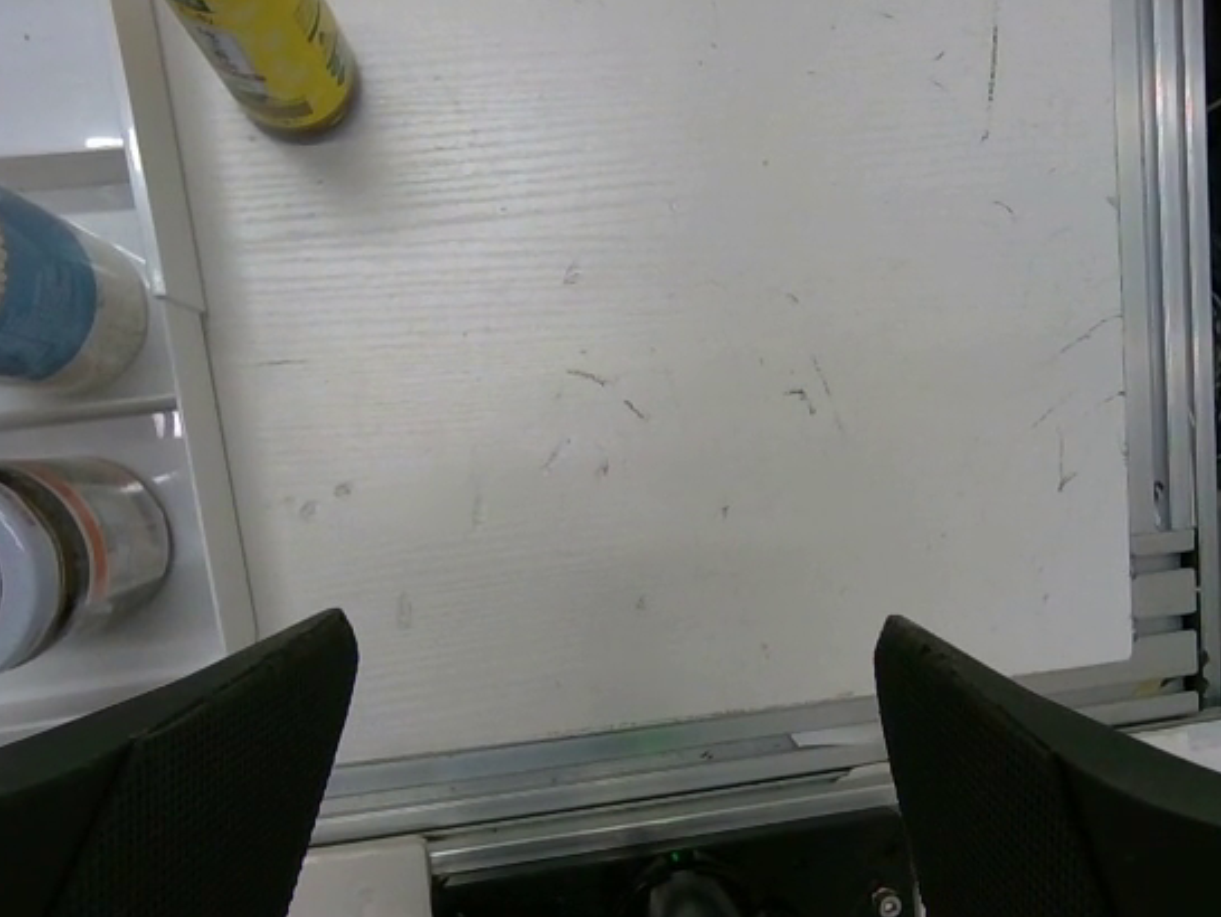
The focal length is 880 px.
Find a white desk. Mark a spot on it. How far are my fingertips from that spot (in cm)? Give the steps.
Where the fingertips would meet: pixel (612, 636), depth ≈ 14.9 cm
White desk: pixel (671, 392), depth ≈ 34.5 cm
Ahead = object depth - fingertip depth = 34.5 - 14.9 = 19.6 cm
Right of the fingertips ≈ 1.5 cm
Down from the fingertips ≈ -7.4 cm
Total distance = sqrt(ahead^2 + right^2 + down^2) = sqrt(19.6^2 + 1.5^2 + (-7.4)^2) = 21.0 cm
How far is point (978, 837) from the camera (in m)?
0.10
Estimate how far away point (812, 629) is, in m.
0.36
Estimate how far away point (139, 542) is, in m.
0.29
